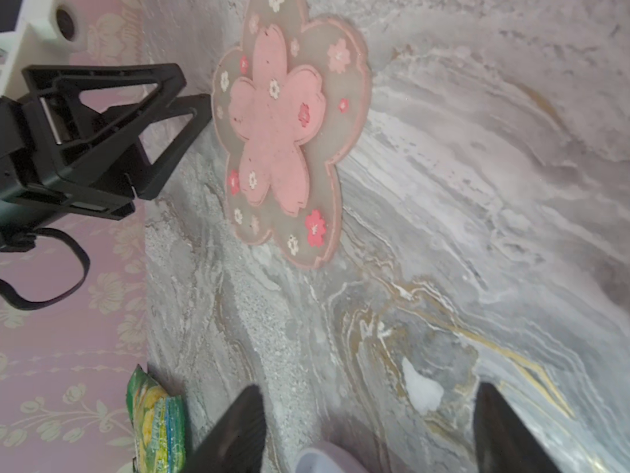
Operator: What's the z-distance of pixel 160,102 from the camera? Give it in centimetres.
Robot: Approx. 23.6 centimetres
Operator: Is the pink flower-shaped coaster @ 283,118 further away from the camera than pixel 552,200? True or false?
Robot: True
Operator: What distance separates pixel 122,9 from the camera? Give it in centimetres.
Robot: Approx. 44.0 centimetres
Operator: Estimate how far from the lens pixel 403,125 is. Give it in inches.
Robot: Approx. 5.8 inches
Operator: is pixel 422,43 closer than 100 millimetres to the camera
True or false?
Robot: False
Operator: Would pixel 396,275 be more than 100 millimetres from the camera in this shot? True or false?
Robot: True
